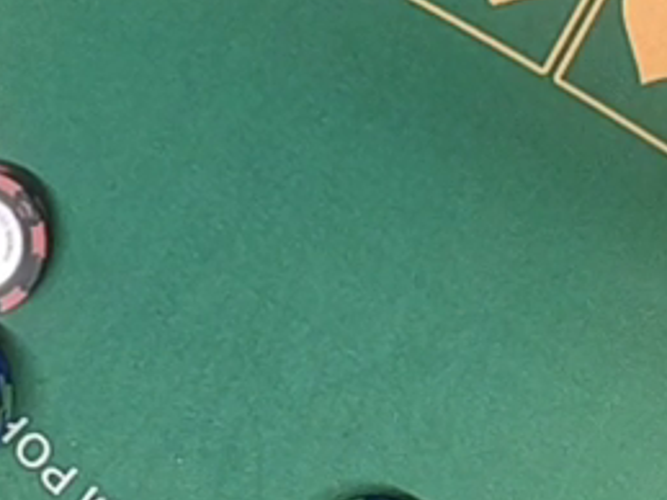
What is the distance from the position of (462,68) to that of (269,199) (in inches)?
2.41

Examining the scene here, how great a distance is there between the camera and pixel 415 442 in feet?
0.740

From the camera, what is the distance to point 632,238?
0.221 meters

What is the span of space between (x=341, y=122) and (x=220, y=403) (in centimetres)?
8.1

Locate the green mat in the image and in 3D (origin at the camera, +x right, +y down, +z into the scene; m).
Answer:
(333,166), at (0.000, -0.022, 0.227)

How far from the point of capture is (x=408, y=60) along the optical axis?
8.86 inches

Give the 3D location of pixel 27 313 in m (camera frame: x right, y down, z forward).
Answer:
(-0.085, 0.017, 0.233)

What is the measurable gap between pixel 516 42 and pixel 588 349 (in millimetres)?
83

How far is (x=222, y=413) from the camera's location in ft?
0.752

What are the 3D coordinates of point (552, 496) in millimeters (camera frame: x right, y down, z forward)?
(59, 66, 223)

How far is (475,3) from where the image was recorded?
224 mm

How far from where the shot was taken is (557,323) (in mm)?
223

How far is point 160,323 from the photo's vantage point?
0.230 m

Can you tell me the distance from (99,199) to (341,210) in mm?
66

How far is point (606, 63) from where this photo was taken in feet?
0.726
